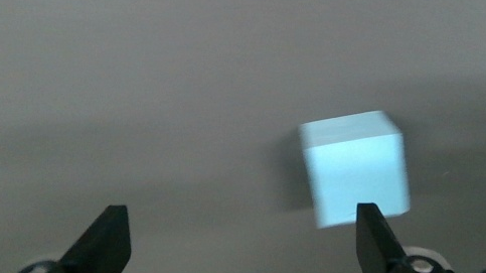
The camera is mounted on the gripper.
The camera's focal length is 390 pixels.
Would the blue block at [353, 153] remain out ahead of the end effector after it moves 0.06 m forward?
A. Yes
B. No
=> A. Yes
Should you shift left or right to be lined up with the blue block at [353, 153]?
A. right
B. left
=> A. right
